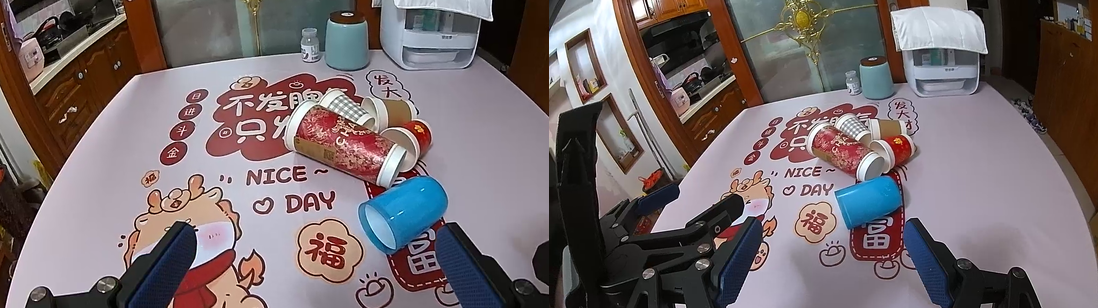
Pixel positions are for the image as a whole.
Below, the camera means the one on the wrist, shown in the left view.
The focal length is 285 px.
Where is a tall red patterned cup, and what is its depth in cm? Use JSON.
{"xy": [346, 148], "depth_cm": 39.2}
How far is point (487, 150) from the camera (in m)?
0.465
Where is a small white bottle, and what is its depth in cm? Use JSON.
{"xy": [310, 44], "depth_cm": 72.1}
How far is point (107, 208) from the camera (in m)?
0.383
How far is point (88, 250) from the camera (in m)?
0.318
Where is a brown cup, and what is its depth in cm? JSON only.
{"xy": [395, 109], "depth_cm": 46.6}
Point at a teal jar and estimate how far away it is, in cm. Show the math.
Position in the image: (346, 45)
Edge pixels: (324, 40), (368, 40)
Apparent size = 368 - 324 = 44 px
True size ≈ 10.9 cm
Distance from the camera = focal length · true size / apparent size = 285 · 10.9 / 44 = 70.6 cm
